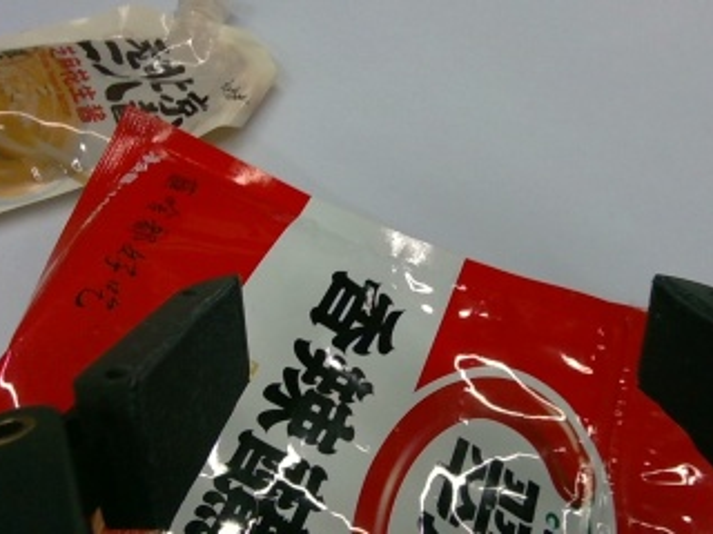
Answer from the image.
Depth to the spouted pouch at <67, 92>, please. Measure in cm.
It's about 18.3 cm away.
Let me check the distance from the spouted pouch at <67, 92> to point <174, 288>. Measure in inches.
~4.0 in
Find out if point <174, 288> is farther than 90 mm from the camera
Yep.
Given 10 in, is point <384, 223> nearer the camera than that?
Yep.
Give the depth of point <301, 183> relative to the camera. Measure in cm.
Around 18.3 cm.
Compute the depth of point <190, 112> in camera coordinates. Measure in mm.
About 194 mm from the camera.
